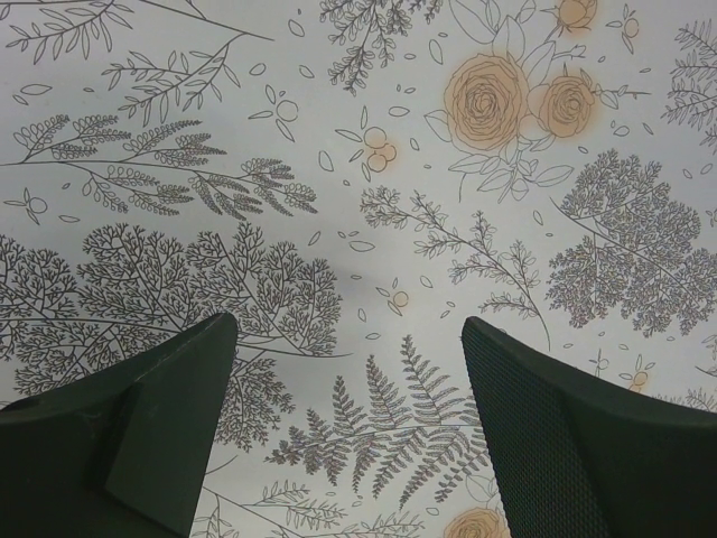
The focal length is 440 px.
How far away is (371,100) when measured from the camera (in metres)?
0.175

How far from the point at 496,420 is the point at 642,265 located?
170 millimetres

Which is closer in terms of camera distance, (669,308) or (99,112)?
(99,112)

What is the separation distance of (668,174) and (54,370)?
0.296 metres

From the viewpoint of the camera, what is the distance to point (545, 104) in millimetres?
193

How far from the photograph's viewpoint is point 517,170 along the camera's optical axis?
198 millimetres

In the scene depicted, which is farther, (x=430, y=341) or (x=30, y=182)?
(x=430, y=341)

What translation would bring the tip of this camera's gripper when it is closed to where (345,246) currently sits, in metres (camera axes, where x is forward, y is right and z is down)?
(0.039, 0.000, -0.030)

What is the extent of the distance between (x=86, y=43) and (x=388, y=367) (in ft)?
0.574

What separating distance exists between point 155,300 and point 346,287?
0.259ft

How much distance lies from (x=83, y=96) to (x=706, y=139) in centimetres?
28.1

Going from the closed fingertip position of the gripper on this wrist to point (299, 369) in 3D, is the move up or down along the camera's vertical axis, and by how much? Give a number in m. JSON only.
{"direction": "down", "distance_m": 0.026}

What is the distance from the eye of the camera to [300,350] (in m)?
0.197

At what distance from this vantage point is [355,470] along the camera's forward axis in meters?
0.222

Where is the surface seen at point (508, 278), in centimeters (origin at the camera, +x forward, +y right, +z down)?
(21.3, 7.7, 0.3)

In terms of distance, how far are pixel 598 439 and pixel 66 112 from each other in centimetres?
18.1

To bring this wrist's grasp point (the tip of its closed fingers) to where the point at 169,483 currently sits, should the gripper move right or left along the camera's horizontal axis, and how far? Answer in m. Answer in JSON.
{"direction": "left", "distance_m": 0.040}

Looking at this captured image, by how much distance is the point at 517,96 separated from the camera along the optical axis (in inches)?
7.44

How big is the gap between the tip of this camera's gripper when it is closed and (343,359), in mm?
58

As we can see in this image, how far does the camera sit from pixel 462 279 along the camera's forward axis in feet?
0.678

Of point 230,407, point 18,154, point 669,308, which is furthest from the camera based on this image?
point 669,308

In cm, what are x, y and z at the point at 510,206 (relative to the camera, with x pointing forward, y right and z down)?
(20.2, 7.4, -3.1)

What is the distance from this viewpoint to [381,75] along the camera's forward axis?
173mm

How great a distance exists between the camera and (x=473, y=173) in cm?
19.4

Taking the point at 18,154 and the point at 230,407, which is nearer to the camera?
the point at 18,154

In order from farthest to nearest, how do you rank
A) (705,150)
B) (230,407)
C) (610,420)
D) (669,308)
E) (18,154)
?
(669,308), (705,150), (230,407), (18,154), (610,420)

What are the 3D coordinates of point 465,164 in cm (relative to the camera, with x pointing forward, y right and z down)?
(19.2, 5.1, -4.8)
